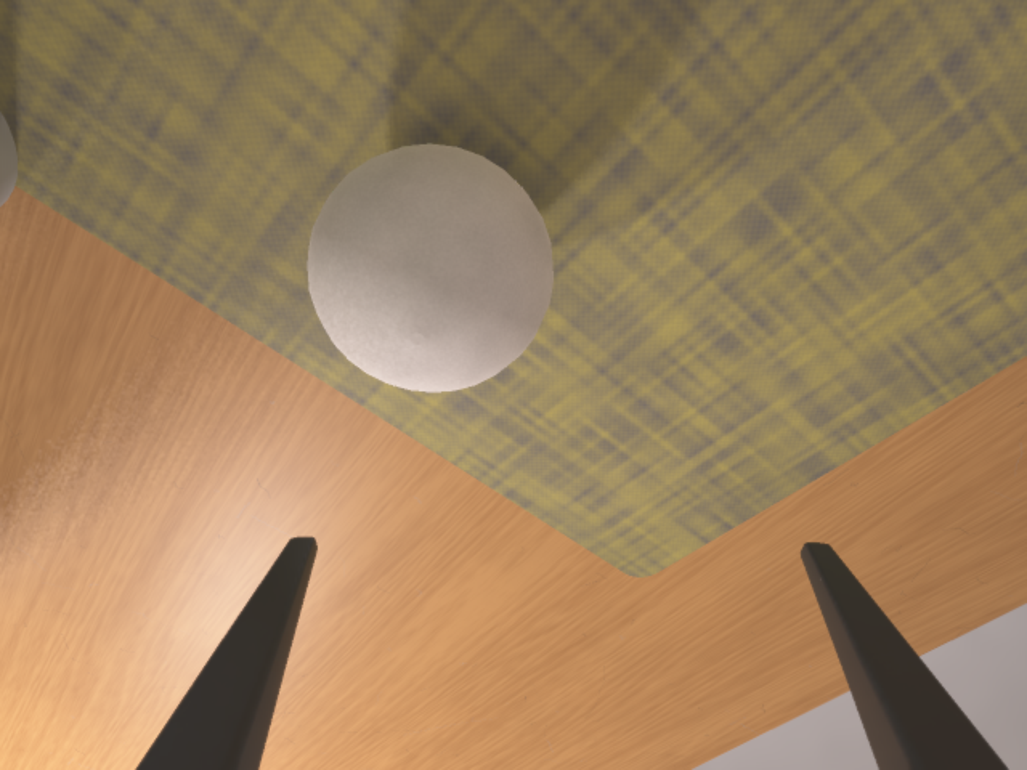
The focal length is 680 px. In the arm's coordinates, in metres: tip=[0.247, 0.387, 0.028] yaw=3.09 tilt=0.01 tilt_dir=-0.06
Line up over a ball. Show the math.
Ball: pixel (430, 268)
Where the gripper would land: (548, 287)
Offset right in the picture ≈ -0.030 m
Offset up in the picture ≈ 0.040 m
Picture right, in the arm's axes = (cos(yaw), sin(yaw)) = (cos(3.09), sin(3.09)) = (-0.999, 0.052)
Picture up, in the arm's axes = (-sin(yaw), cos(yaw)) = (-0.052, -0.999)
Move = offset right * picture right + offset up * picture up = -0.030 * (-0.999, 0.052) + 0.040 * (-0.052, -0.999) = (0.028, -0.042) m
New position = tip + move = (0.247, 0.387) + (0.028, -0.042) = (0.275, 0.345) m
Distance to move = sqrt(0.028^2 + (-0.042)^2) = 0.050 m
Already lined up (within 0.02 m)? 0.050 >= 0.02, so no
